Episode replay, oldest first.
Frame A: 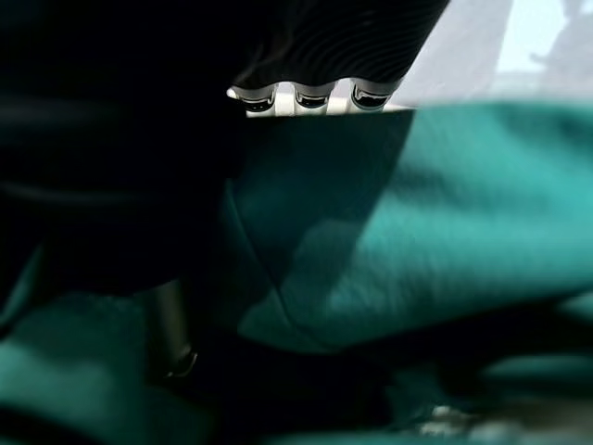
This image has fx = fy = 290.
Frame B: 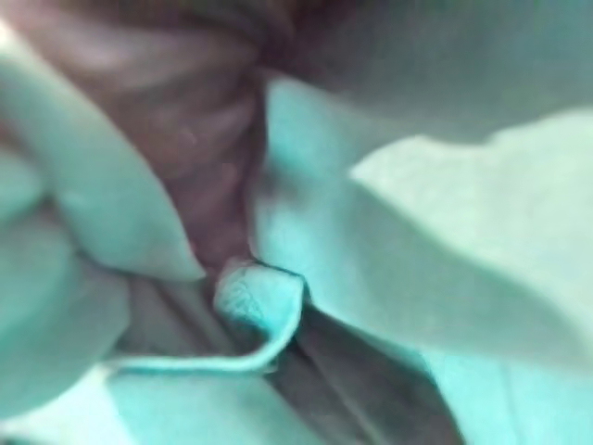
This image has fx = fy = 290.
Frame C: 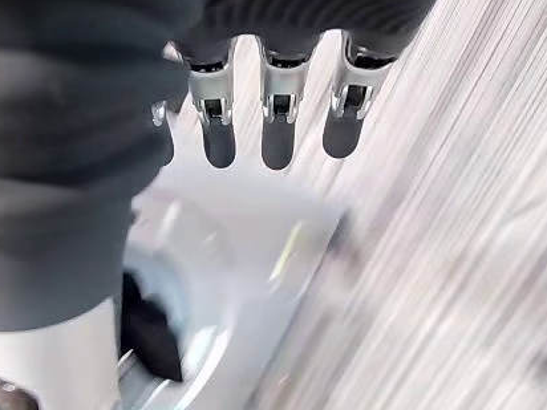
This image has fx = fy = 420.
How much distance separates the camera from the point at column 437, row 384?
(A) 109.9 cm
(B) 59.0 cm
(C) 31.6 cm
B
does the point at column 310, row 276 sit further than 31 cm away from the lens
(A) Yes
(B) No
A
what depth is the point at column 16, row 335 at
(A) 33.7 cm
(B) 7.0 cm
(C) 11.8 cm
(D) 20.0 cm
B
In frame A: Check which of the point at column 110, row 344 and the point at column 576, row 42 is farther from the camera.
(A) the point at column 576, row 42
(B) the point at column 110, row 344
A
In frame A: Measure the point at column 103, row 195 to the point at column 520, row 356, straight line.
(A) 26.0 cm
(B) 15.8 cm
B
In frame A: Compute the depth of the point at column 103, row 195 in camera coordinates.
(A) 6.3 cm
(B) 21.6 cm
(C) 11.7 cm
A
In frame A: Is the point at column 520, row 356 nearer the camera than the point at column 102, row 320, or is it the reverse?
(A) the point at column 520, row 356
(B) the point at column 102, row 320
B
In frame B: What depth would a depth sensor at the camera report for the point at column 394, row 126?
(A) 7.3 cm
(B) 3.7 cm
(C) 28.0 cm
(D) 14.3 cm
A
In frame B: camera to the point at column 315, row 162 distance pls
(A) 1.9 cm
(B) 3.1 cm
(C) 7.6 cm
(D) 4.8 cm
C
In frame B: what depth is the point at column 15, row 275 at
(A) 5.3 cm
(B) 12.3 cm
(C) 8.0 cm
C
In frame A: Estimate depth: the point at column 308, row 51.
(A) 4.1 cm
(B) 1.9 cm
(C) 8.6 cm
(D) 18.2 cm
C
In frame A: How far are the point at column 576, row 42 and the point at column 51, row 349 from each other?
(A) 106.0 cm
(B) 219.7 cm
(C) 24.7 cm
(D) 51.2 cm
D
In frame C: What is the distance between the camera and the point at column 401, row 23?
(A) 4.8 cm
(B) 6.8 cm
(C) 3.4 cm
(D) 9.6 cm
D
